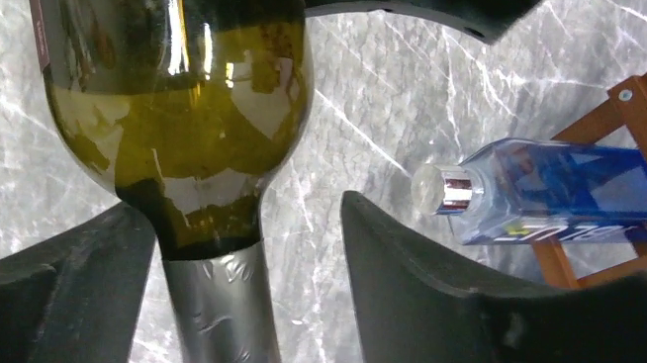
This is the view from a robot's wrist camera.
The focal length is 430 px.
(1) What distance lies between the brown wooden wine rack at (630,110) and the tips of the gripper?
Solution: Around 29.4 cm.
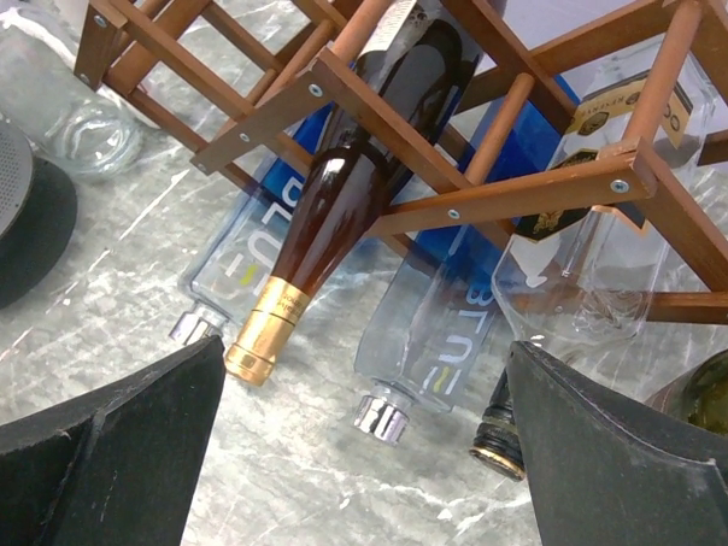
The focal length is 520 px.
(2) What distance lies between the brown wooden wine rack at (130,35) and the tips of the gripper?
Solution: Around 29.0 cm.
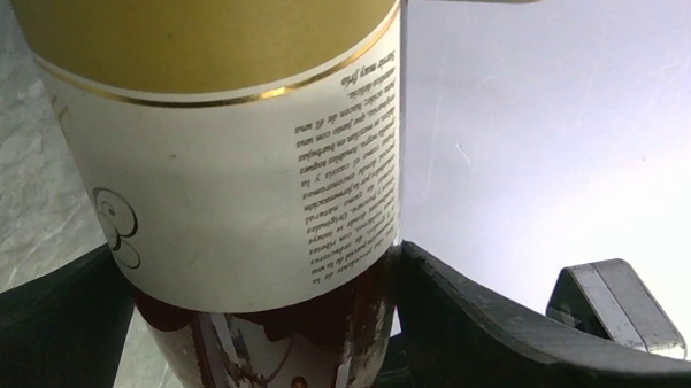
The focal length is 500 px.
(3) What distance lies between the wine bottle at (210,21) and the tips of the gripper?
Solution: Around 9.2 cm.
